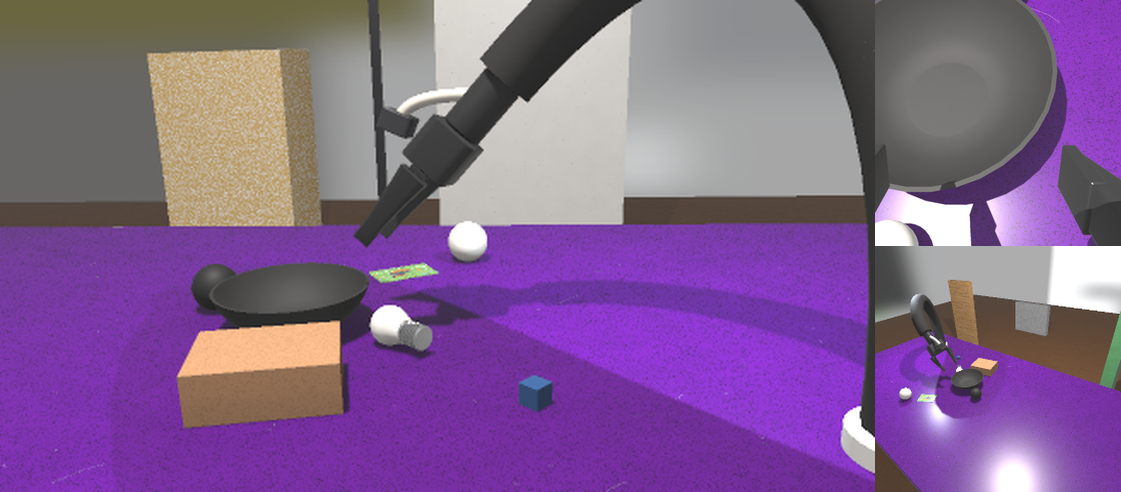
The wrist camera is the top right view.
Operator: From the wrist camera view, is the bowl at (937,88) on the gripper's left side?
Robot: Yep
Operator: camera to the bowl at (937,88) distance pls
In centimetres, please.
Robot: 24.1 cm
